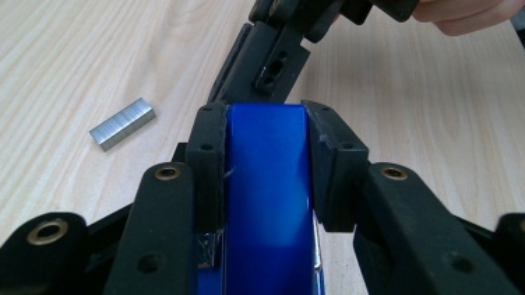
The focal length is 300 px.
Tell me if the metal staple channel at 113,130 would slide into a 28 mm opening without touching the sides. Yes.
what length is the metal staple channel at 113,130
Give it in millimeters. 35
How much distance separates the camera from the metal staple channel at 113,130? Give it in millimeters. 170
